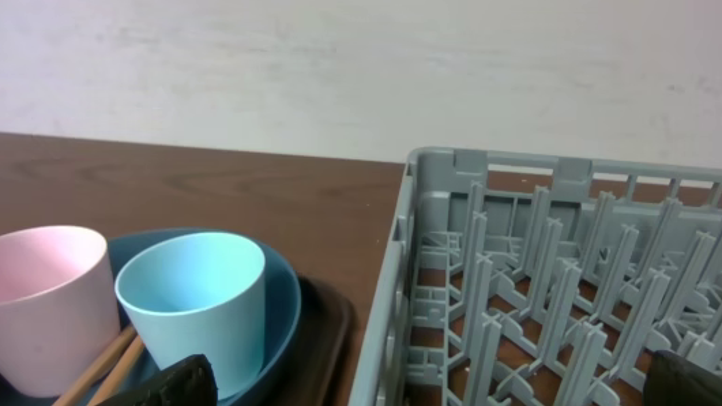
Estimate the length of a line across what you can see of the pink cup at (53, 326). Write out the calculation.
Actual size ≈ 10.1 cm
Edge pixels: (53, 226), (53, 395)
Size in the image = 395 − 226 = 169 px
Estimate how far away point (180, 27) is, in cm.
54.8
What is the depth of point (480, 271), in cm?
28.2
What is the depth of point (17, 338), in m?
0.23
